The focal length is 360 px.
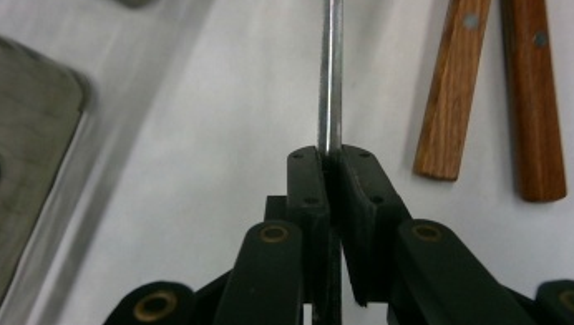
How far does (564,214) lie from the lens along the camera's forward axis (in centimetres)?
14.0

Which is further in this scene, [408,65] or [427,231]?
[408,65]

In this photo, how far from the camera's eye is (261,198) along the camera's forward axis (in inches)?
5.69

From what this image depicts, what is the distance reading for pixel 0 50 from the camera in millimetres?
101

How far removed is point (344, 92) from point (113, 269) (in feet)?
0.383

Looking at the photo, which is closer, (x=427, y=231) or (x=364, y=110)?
(x=427, y=231)

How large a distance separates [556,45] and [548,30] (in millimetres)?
16

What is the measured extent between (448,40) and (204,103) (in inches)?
3.87

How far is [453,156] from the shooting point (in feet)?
0.433

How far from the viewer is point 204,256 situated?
0.145 meters

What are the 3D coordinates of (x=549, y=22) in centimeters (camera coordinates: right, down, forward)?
(10.8, -5.8, 14.2)

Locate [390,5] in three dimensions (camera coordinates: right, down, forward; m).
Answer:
(0.043, -0.065, 0.144)

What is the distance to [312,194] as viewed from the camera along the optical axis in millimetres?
81

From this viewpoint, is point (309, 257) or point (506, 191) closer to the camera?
point (309, 257)

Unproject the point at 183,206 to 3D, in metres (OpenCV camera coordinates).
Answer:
(-0.042, 0.018, 0.146)

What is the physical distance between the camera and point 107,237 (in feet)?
0.481

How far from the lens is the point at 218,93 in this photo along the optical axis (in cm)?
14.6

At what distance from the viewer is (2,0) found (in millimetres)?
149

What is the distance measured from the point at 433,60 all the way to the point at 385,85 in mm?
22

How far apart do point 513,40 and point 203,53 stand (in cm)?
12.2

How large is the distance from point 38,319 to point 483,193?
184mm
